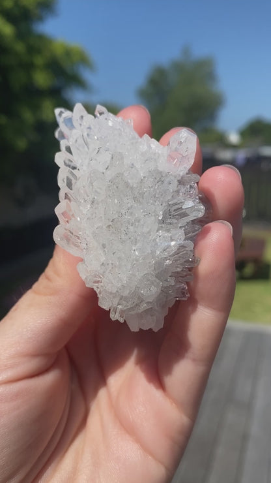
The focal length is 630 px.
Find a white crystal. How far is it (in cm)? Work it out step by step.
Position in the image: (128, 213)
Edges: (98, 106), (157, 329)
Size in the image = √((157 − 98)² + (329 − 106)²) = 231 px
Physical size ≈ 7.9 cm
Distance = focal length × physical size / size in the image = 630 × 7.9 / 231 = 21.5 cm
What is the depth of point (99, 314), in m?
0.263
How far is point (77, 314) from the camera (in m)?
0.229
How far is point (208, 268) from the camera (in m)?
0.218
